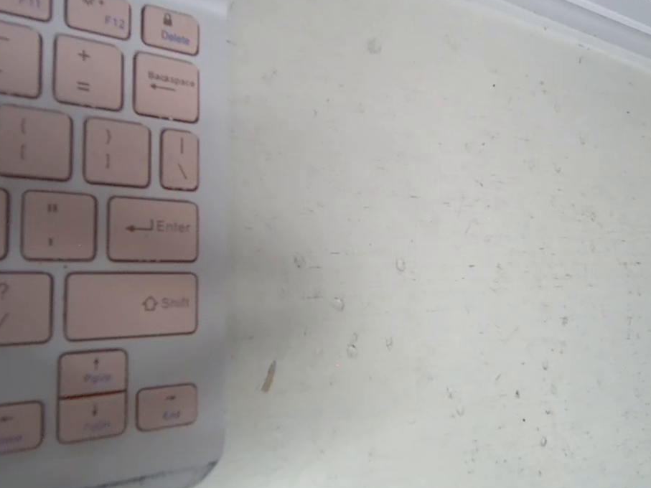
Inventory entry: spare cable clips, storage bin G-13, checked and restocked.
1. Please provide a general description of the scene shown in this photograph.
Part of a keyboard with pink keys and a pale frame is visible along the left side of the view. It rests on a whitish surface marked with small scuffs, specks and a short brown mark. A pale edge crosses the upper right corner.
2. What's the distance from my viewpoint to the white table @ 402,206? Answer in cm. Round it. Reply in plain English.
The range from the camera to the white table @ 402,206 is 16 cm.
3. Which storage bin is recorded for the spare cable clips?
Bin G-13
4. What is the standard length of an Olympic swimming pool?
50 metres
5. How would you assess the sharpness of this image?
The image is somewhat soft, and some of the lettering is blurred.
